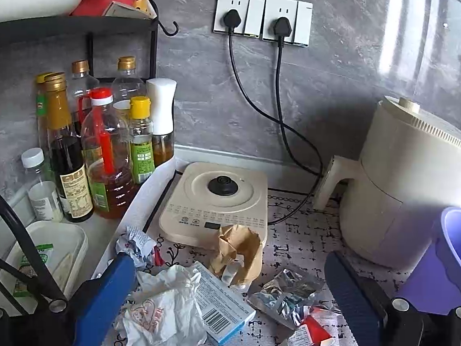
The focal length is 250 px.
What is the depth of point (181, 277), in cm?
29.0
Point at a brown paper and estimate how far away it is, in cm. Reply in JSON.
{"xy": [236, 239], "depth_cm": 33.6}
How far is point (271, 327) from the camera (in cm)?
28.0
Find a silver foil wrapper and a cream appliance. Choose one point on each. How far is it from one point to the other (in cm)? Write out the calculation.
Silver foil wrapper: pixel (286, 298), depth ≈ 28.5 cm
Cream appliance: pixel (211, 197), depth ≈ 44.8 cm
Gap in the image plane ≈ 15.7 cm
Depth gap = 44.8 - 28.5 = 16.3 cm
Straight-line distance = √(gap in the image plane² + depth gap²) = √(15.7² + 16.3²) = 22.6 cm
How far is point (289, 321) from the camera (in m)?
0.265
